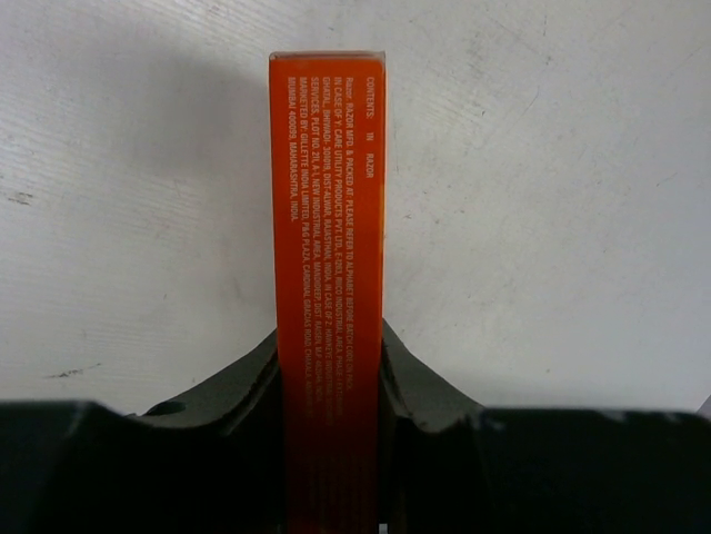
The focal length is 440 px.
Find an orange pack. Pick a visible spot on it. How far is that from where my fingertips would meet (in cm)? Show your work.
Where the fingertips would meet: at (338, 322), depth ≈ 14.9 cm
Orange pack: at (327, 97), depth ≈ 8.7 cm
Forward = object depth - fingertip depth = 8.7 - 14.9 = -6.2 cm
Right of the fingertips ≈ 0.0 cm
Down from the fingertips ≈ -5.2 cm
Distance = √(forward² + right² + down²) = √((-6.2)² + 0.0² + (-5.2)²) = 8.1 cm
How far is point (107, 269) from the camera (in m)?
0.23
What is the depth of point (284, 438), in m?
0.10
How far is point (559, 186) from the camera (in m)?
0.32
